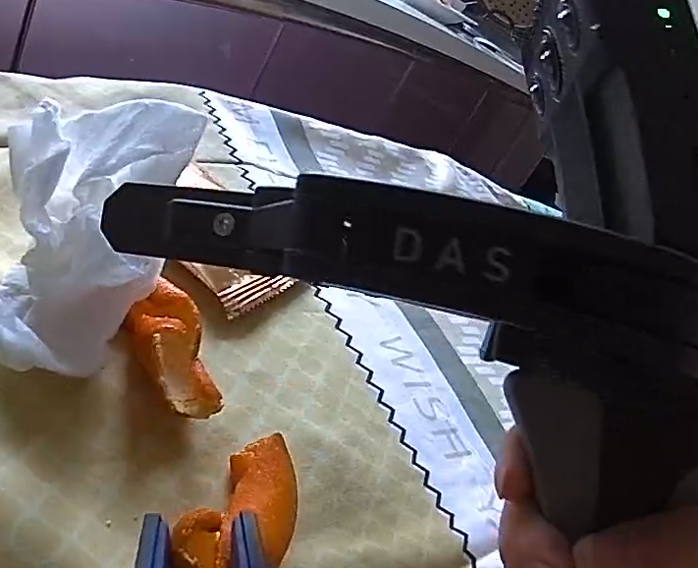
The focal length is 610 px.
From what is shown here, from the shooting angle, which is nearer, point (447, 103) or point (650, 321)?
point (650, 321)

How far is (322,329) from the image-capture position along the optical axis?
0.845 feet

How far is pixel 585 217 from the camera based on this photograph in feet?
0.47

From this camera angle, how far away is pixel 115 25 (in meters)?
0.55

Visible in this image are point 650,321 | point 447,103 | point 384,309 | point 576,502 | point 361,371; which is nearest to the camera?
point 650,321

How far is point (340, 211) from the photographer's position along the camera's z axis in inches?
4.08

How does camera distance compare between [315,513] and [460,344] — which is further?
[460,344]

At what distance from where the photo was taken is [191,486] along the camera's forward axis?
16.1 cm

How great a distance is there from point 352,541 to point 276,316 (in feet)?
0.33

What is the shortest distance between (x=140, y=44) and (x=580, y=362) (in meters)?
0.61

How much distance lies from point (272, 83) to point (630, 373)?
0.76 m

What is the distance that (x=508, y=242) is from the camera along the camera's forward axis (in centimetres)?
10.0

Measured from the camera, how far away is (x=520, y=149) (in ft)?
5.13

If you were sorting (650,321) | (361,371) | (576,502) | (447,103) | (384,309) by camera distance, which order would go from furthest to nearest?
1. (447,103)
2. (384,309)
3. (361,371)
4. (576,502)
5. (650,321)

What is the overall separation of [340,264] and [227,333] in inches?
5.01

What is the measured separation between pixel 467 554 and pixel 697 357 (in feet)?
0.46

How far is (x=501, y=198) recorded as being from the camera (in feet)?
1.80

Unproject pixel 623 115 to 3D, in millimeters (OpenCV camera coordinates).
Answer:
(59, -36, 115)

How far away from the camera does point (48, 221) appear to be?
164 mm

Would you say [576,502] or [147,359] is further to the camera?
[147,359]

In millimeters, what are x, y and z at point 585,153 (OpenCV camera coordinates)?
(59, -33, 138)

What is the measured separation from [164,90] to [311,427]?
0.24 m

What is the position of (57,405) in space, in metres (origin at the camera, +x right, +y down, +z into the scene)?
(-0.082, 0.034, 0.155)
